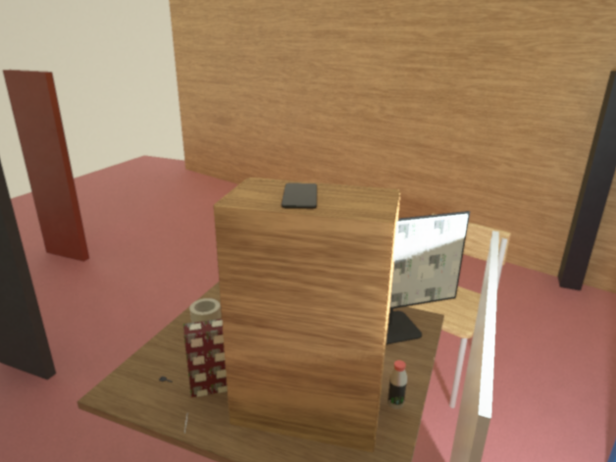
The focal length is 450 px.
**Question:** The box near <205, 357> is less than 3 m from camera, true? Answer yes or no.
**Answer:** yes

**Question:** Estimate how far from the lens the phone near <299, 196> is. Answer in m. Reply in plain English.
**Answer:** Measured from the camera, the phone near <299, 196> is 1.00 m away.

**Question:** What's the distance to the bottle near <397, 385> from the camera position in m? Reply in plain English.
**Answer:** The depth of the bottle near <397, 385> is 1.24 m.

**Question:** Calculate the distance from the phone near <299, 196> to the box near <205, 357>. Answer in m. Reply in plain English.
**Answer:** The distance of the phone near <299, 196> from the box near <205, 357> is about 0.56 m.

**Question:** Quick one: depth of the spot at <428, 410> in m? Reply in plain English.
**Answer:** In camera coordinates, the spot at <428, 410> has a depth of 2.32 m.

